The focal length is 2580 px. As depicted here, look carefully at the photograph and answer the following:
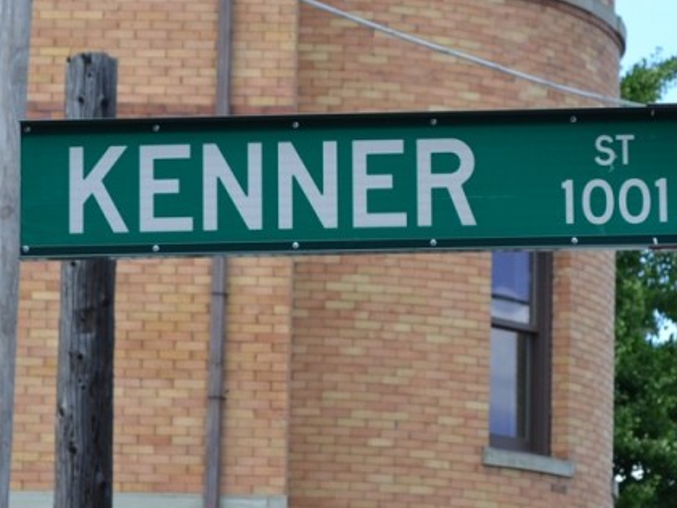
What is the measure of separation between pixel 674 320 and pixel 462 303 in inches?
701

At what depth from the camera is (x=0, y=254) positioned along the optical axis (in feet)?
39.2

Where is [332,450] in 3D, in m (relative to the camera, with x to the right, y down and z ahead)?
(-0.05, 1.43, 18.85)

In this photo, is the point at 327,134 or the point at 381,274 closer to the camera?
the point at 327,134

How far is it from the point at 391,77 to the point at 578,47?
6.14ft

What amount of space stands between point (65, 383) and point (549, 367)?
30.2ft

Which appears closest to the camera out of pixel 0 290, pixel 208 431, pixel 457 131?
pixel 457 131

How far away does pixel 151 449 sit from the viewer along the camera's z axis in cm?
1746

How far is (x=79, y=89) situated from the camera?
11.1 metres

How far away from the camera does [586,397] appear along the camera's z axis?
20272 millimetres

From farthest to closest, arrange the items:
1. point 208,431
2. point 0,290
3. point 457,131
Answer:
point 208,431
point 0,290
point 457,131

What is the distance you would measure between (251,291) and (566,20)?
4.09 meters

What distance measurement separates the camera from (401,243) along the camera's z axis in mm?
8702

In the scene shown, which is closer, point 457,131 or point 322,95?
point 457,131

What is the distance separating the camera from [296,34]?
1811 cm

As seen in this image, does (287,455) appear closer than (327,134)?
No

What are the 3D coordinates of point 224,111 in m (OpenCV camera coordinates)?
(-0.78, -0.97, 17.55)

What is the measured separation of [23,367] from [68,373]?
638 centimetres

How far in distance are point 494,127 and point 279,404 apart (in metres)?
9.13

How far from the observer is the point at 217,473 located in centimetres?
1742

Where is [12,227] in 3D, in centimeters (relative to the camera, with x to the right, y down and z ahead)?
(-151, -12, 1192)

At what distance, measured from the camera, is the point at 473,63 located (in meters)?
19.5

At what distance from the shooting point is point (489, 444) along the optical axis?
19.5 meters
